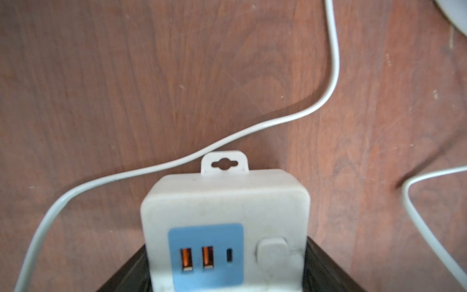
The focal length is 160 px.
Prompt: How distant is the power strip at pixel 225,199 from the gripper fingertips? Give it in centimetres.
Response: 4.2 centimetres

